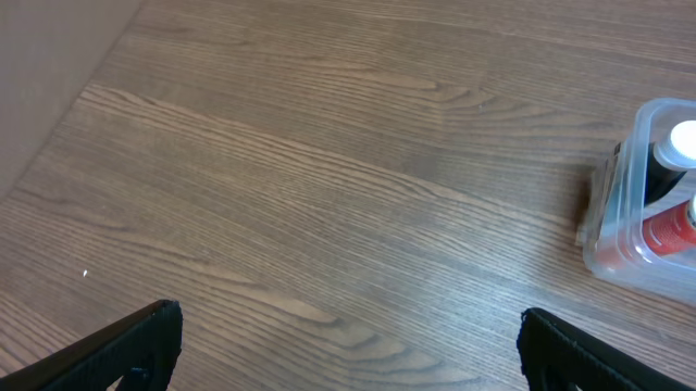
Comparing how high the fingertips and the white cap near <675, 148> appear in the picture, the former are lower.
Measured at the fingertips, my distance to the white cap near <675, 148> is 265 millimeters.
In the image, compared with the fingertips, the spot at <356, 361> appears lower.
